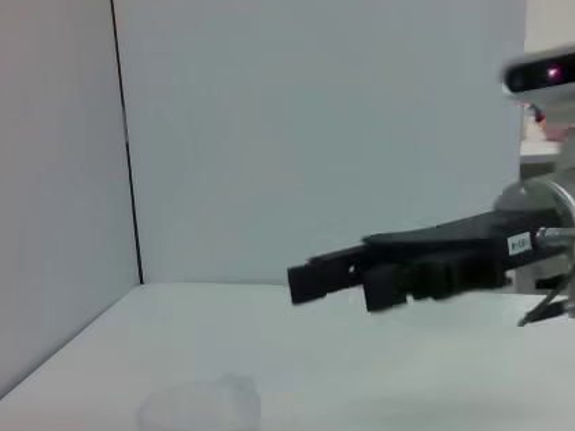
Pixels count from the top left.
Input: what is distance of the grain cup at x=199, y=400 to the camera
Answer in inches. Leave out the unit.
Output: 25.3
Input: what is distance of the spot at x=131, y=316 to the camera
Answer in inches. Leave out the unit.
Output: 32.3
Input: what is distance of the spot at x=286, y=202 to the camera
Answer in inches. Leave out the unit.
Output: 33.9
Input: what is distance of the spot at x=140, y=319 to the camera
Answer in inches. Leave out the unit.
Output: 31.9
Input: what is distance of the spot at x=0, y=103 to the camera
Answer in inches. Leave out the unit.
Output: 25.8
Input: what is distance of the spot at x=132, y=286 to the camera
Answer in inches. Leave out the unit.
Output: 35.2
